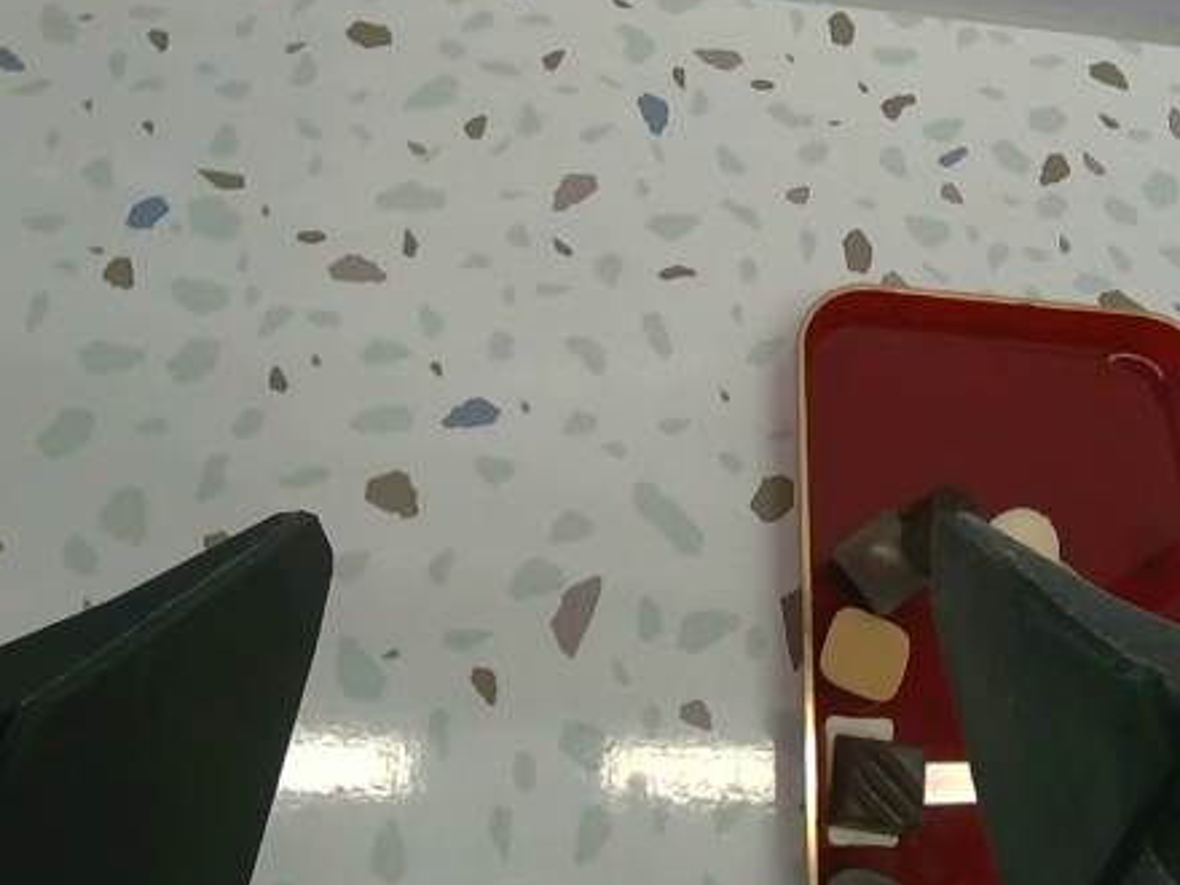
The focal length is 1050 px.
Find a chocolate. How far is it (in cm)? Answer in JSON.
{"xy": [875, 776], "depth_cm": 30.9}
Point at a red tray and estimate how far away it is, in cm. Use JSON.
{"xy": [1074, 414], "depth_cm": 40.4}
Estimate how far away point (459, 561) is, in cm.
34.5
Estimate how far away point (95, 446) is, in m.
0.34
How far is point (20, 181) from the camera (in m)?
0.39
